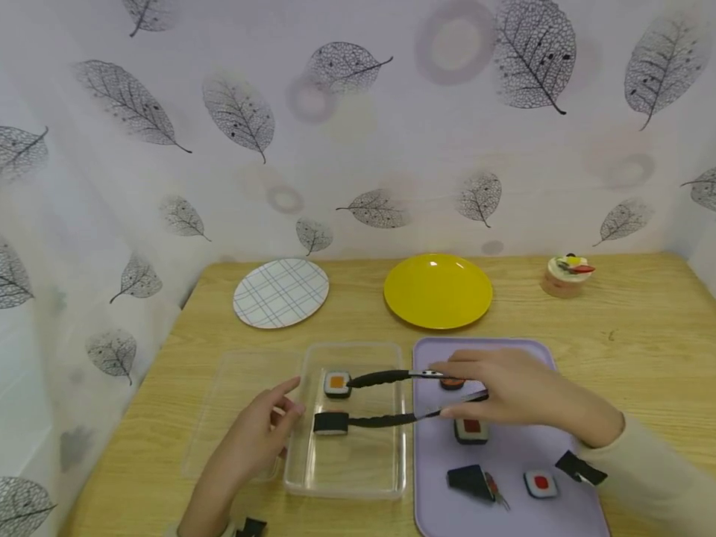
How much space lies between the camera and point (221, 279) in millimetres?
788

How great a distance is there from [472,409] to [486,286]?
296 millimetres

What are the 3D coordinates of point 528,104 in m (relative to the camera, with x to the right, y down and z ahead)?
(0.241, -0.258, 0.502)

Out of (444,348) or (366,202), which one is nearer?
(444,348)

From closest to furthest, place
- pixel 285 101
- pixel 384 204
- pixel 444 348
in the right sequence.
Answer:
1. pixel 285 101
2. pixel 444 348
3. pixel 384 204

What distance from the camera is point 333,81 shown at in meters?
0.50

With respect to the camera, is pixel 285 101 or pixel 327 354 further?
pixel 327 354

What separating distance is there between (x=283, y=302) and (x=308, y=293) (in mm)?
54

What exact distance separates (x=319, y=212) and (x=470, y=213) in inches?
11.26

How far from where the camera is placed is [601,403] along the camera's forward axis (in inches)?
14.08

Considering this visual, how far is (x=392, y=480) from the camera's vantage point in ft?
1.55

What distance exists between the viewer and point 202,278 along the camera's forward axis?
78.7cm

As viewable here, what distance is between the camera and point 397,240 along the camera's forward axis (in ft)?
2.36

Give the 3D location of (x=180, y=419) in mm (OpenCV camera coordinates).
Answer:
(-285, 269, 563)

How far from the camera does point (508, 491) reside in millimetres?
443

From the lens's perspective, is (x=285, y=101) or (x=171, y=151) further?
(x=171, y=151)

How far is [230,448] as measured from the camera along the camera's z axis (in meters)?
0.40

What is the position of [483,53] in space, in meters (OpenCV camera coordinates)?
(0.161, -0.306, 0.455)

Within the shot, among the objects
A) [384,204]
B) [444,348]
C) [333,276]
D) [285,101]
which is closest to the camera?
[285,101]

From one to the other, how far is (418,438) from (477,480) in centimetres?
8.9

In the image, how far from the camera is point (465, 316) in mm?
618

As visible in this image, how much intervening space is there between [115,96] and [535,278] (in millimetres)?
793

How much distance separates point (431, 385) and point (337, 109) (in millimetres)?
495
